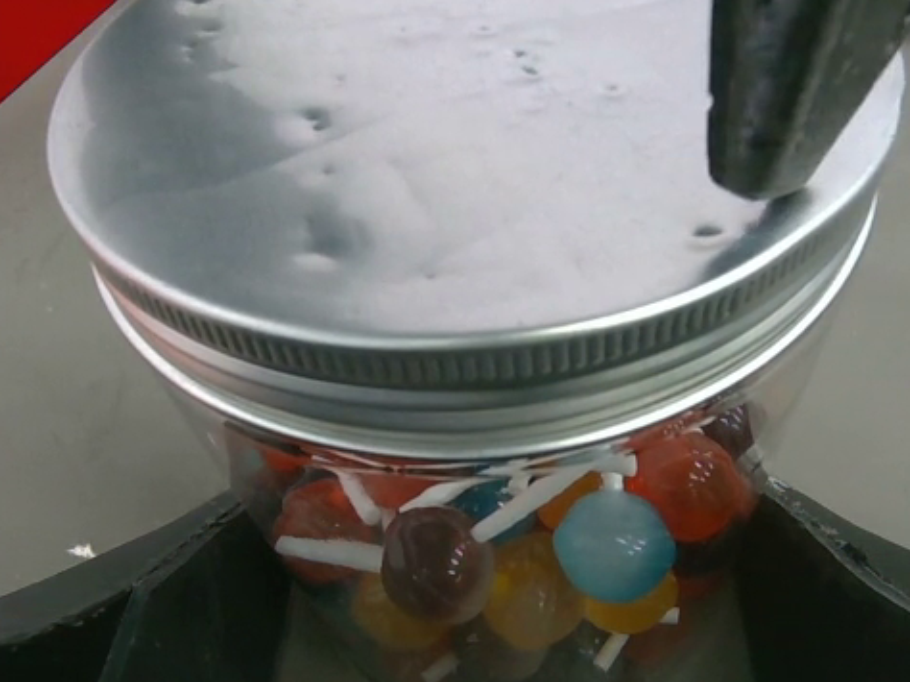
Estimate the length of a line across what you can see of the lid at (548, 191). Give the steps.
Actual span ≈ 6.6 cm
Edges: (58, 191), (872, 191)
Apparent span = 872 − 58 = 814 px
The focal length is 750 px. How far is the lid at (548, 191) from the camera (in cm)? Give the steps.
Depth = focal length × actual span / apparent span = 750 × 6.6 / 814 = 6.1 cm
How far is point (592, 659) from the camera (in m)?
0.11
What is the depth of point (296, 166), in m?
0.06
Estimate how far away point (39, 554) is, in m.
0.15
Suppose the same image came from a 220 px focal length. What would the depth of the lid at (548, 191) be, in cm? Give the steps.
Depth = focal length × actual span / apparent span = 220 × 6.6 / 814 = 1.8 cm
